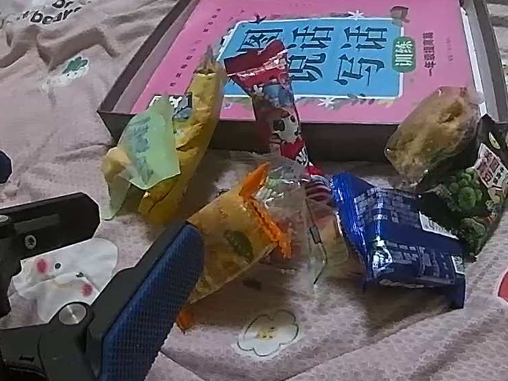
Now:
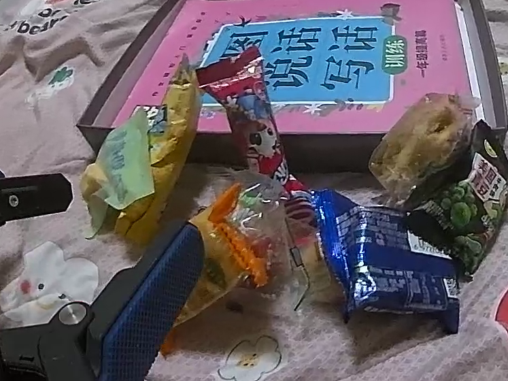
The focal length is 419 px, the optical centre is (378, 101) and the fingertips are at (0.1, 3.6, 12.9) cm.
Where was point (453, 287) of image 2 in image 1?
[460, 264]
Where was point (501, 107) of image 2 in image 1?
[504, 104]
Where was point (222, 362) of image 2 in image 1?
[240, 335]
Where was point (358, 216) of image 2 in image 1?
[375, 196]
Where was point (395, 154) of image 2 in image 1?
[408, 141]
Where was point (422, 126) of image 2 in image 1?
[435, 116]
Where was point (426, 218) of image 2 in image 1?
[436, 201]
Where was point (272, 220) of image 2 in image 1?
[293, 200]
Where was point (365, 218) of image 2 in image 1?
[381, 198]
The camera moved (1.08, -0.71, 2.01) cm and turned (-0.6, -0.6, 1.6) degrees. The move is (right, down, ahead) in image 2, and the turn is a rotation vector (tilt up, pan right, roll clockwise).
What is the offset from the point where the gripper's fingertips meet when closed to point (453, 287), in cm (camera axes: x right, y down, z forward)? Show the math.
Same point in image 1: (460, 264)
Lens distortion: too large to triangulate
Depth by eye ≈ 18.1 cm
Right of the camera ≈ 3.5 cm
Down from the camera ≈ 8.7 cm
Offset = (right, down, depth) − fingertips = (3.5, 8.7, 18.1) − (0.1, 3.6, 12.9) = (3.4, 5.1, 5.2) cm
Between the fingers? no
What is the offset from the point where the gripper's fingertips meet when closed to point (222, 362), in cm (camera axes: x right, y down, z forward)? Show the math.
Same point in image 1: (240, 335)
Lens distortion: too large to triangulate
Depth by eye ≈ 16.8 cm
Right of the camera ≈ -7.8 cm
Down from the camera ≈ 12.9 cm
Offset = (right, down, depth) − fingertips = (-7.8, 12.9, 16.8) − (0.1, 3.6, 12.9) = (-7.9, 9.3, 3.9) cm
Between the fingers? no
